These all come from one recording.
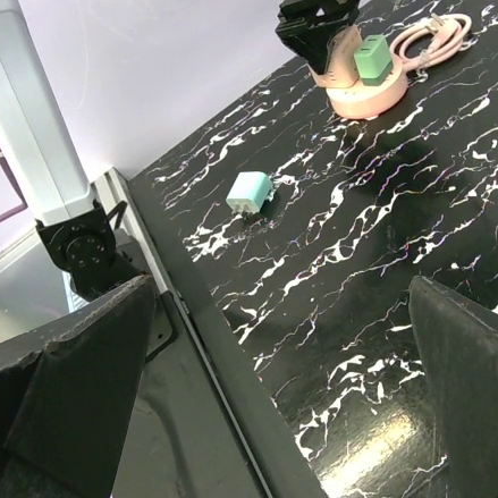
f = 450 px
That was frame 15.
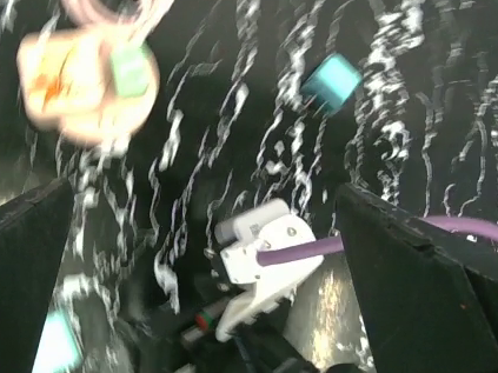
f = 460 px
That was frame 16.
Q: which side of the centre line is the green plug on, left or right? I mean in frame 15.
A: right
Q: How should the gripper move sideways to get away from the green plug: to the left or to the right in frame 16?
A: right
